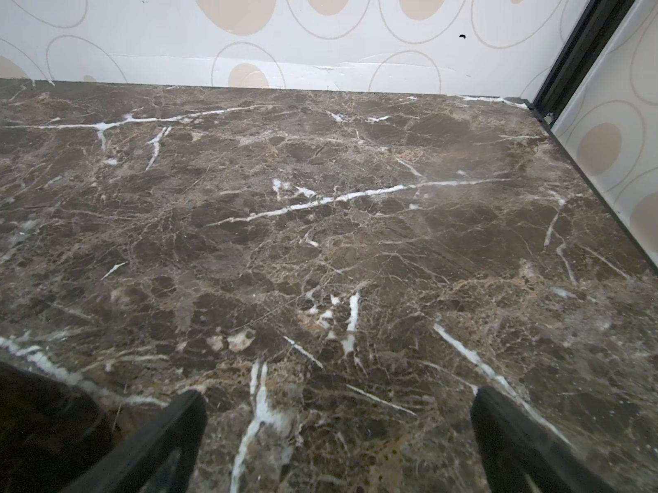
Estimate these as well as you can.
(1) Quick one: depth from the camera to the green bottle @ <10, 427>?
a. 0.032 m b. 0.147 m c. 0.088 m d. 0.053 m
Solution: b. 0.147 m
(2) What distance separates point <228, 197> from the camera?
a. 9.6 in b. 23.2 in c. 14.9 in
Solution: a. 9.6 in
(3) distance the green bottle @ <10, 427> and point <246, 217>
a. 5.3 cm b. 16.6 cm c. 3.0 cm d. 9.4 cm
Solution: b. 16.6 cm
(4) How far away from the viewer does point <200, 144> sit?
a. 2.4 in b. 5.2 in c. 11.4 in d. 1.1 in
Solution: c. 11.4 in
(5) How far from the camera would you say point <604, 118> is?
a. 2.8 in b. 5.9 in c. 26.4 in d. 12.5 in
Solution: d. 12.5 in
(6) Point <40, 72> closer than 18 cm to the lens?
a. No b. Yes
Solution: a. No
